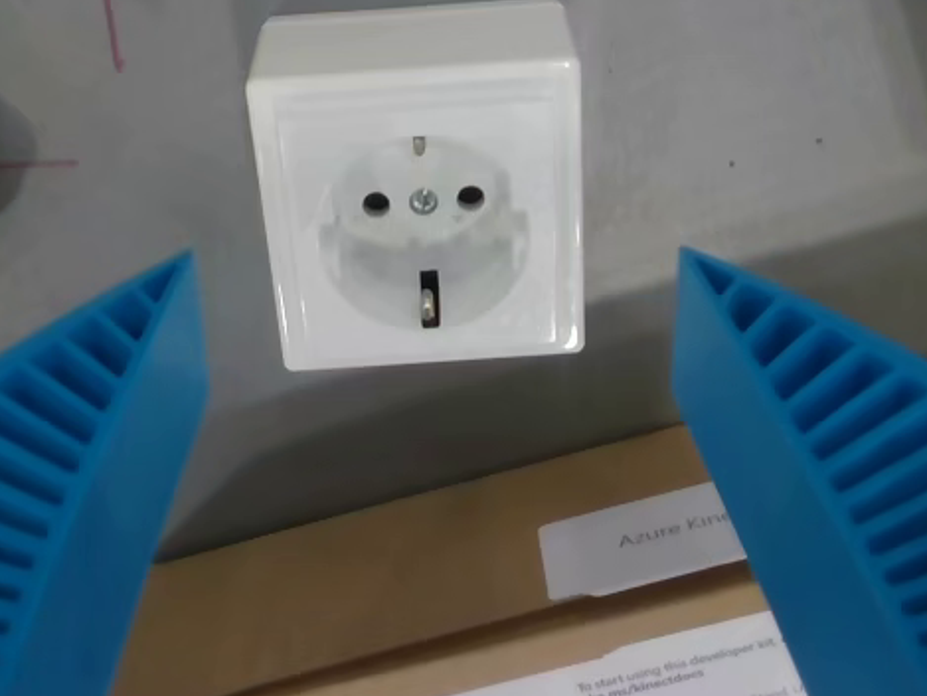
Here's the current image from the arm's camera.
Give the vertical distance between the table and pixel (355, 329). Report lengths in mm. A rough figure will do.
It's 52 millimeters up.

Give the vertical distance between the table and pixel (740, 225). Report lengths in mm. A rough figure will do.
Its height is 0 millimeters.

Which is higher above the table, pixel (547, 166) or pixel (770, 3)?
It's pixel (547, 166).

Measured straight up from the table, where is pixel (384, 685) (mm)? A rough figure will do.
Its height is 62 millimeters.

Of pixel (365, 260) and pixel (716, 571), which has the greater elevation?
Pixel (716, 571) is higher.

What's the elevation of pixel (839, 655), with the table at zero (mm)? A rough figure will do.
It's 174 millimeters up.

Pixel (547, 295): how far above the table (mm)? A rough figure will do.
It's 50 millimeters up.

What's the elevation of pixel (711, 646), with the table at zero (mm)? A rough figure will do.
It's 62 millimeters up.

